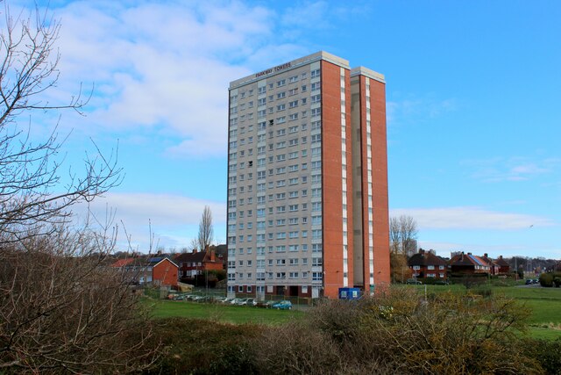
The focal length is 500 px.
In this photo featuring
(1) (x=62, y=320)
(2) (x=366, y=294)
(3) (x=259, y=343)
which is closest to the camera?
(1) (x=62, y=320)

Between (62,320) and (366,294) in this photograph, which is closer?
(62,320)

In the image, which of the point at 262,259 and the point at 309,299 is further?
the point at 262,259

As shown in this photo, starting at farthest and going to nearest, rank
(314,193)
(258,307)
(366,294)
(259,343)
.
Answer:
1. (314,193)
2. (258,307)
3. (366,294)
4. (259,343)

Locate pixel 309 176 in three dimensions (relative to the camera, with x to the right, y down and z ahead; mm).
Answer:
(4472, -1602, 75875)

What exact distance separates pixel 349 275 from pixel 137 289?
63.6 metres

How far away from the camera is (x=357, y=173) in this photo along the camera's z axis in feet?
261

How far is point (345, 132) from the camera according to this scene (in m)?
78.1

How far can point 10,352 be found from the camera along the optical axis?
6.41 meters

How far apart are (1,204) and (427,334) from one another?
8.20 m

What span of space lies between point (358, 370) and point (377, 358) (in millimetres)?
1380

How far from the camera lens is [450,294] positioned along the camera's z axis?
457 inches

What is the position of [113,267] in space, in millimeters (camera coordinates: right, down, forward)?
(-4093, 1955, 12211)

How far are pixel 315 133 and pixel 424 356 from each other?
67204 mm

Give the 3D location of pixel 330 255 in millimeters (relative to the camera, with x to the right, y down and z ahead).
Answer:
(7170, 9772, 72125)

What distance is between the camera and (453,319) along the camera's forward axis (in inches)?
422

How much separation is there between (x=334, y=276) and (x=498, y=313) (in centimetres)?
6197

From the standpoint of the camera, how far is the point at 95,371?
970cm

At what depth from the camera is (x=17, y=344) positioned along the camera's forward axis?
6527 mm

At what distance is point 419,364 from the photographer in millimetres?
9789

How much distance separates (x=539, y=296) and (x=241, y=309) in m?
41.1

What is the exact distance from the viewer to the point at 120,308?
1170 cm

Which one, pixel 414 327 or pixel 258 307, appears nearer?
pixel 414 327
